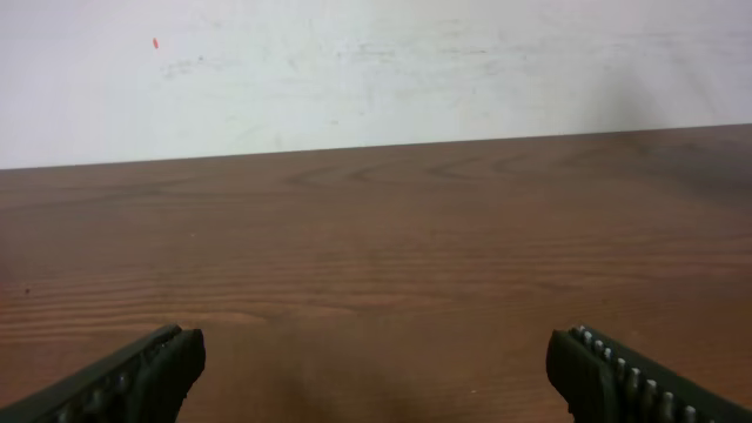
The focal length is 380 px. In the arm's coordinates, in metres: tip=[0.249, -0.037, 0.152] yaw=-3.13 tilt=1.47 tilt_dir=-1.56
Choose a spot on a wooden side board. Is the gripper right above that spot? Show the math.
Wooden side board: pixel (377, 270)
Going straight down, the gripper lands: below the picture
Gap right in the picture ~ 0.000 m
Gap up in the picture ~ 0.218 m
Picture right, in the arm's axes = (cos(yaw), sin(yaw)) = (cos(-3.13), sin(-3.13)) = (-1.000, -0.012)
Picture up, in the arm's axes = (-sin(yaw), cos(yaw)) = (0.012, -1.000)
Move = gap right * picture right + gap up * picture up = 0.000 * (-1.000, -0.012) + 0.218 * (0.012, -1.000) = (0.003, -0.218) m
New position = tip + move = (0.249, -0.037) + (0.003, -0.218) = (0.252, -0.255) m
Distance to move = sqrt(0.003**2 + (-0.218)**2) = 0.218 m
Lined up (within 0.02 m)? 0.218 >= 0.02, so no
